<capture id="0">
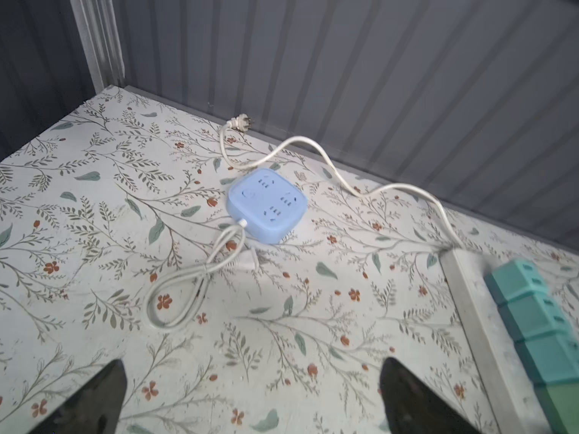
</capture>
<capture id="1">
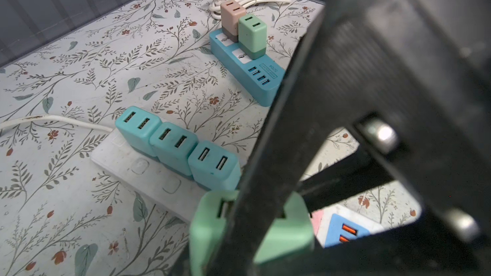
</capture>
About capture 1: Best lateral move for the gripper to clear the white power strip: right.
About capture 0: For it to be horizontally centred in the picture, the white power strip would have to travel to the left.
